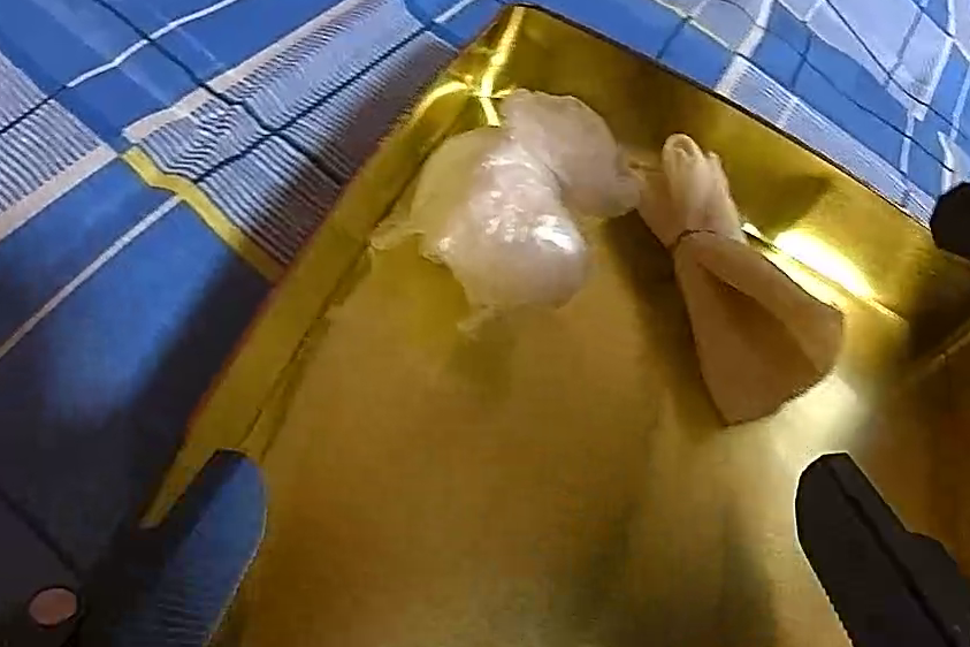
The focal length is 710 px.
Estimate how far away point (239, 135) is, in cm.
24.1
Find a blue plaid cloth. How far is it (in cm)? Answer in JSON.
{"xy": [1, 94], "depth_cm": 20.8}
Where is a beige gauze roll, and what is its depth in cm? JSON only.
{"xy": [768, 339], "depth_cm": 23.7}
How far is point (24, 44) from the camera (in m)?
0.224
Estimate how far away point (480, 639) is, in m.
0.170
